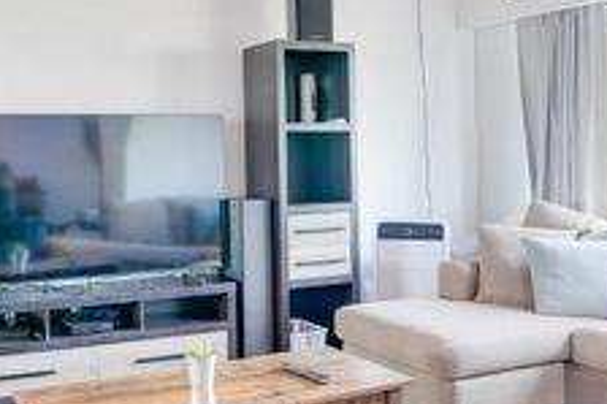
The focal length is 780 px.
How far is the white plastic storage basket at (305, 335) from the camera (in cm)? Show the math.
Opposite edges: (288, 335), (328, 335)
Physical size parallel to the image plane ≈ 20.9 cm
Apparent size = 328 - 288 = 40 px
Distance from the camera = focal length × physical size / apparent size = 780 × 20.9 / 40 = 407.5 cm
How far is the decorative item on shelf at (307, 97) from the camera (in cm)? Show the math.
Opposite edges: (308, 72), (308, 123)
Physical size parallel to the image plane ≈ 28.9 cm
Apparent size = 123 - 72 = 51 px
Distance from the camera = focal length × physical size / apparent size = 780 × 28.9 / 51 = 442.0 cm
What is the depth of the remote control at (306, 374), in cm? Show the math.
Opposite edges: (283, 365), (328, 382)
Physical size parallel to the image plane ≈ 15.5 cm
Apparent size = √((328 - 283)² + (382 - 365)²) = 48 px
Distance from the camera = focal length × physical size / apparent size = 780 × 15.5 / 48 = 251.9 cm
